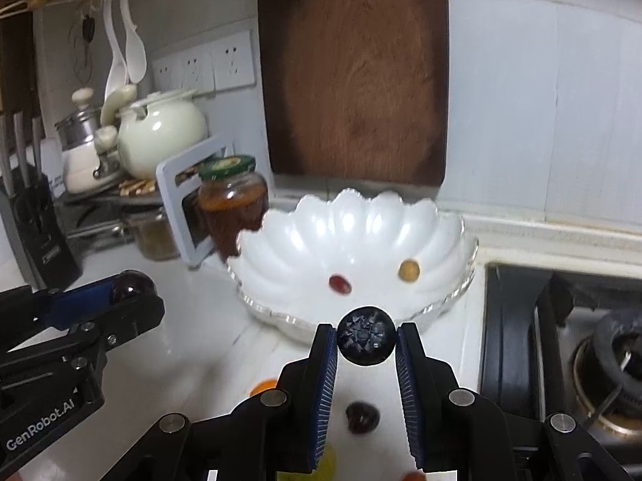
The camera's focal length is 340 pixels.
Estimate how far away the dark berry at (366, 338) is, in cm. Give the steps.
Physical size ≈ 2.2 cm
Opposite edges: (366, 306), (366, 366)
Apparent size = 366 − 306 = 60 px
Distance = focal length × physical size / apparent size = 340 × 2.2 / 60 = 12.5 cm
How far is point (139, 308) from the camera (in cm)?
13.6
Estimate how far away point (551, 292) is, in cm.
31.5
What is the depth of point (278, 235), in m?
0.46
